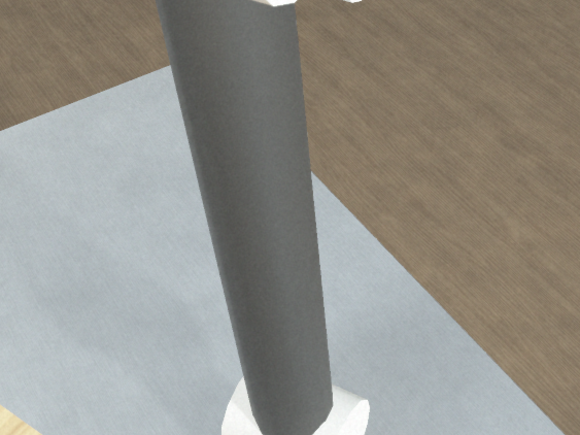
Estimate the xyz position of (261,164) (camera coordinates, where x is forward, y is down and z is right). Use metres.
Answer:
(0.375, -0.021, -0.012)

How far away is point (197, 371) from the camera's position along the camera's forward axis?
2.464 feet

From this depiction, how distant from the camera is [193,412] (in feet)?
2.375

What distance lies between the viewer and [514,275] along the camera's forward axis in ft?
5.298

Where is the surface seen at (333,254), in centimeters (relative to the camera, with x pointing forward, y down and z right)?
(83.3, 3.3, 3.9)

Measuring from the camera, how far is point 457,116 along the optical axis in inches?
75.70

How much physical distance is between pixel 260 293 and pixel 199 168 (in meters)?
0.078

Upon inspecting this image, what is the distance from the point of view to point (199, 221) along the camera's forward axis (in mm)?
871

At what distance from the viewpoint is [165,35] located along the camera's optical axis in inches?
13.59

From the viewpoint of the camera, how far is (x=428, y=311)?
2.565 ft

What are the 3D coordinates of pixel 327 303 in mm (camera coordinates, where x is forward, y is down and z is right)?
(794, 74, 32)

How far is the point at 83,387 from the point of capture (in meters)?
0.746

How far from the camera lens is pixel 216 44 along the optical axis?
0.328 meters
